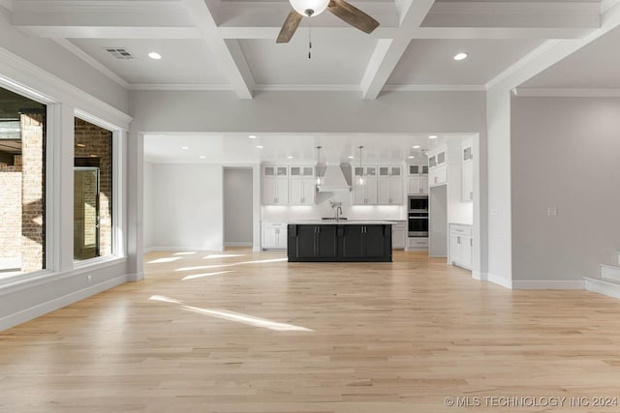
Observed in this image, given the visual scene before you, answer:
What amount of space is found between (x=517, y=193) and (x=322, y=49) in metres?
3.43

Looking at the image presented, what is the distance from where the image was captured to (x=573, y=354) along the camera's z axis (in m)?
2.56

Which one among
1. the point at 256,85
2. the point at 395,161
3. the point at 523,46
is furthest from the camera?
the point at 395,161

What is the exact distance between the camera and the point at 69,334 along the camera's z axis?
302cm

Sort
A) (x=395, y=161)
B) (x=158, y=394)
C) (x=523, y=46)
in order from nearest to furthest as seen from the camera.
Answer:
(x=158, y=394), (x=523, y=46), (x=395, y=161)

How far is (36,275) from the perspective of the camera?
3.61 m

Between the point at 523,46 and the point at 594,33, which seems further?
the point at 523,46

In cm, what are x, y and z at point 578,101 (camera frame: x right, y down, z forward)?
(387, -152, 479)

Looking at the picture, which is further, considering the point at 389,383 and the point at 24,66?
the point at 24,66

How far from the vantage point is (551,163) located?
189 inches

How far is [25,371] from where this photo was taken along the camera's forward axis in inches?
90.2

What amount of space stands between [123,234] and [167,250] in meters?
5.10

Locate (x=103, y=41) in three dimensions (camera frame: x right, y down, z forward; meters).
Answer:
(-2.44, -1.95, 3.92)

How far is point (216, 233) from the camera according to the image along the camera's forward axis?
33.8 feet

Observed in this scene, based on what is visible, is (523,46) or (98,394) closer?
(98,394)

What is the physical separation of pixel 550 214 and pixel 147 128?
6299mm

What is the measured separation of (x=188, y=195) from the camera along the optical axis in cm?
1034

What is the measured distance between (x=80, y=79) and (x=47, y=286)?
256cm

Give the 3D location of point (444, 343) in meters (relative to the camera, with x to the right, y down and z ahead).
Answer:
(1.11, 1.14, 2.76)

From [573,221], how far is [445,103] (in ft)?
8.38

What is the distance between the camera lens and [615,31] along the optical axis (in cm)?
324

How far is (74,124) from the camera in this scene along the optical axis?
13.8 feet

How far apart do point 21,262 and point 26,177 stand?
92 centimetres
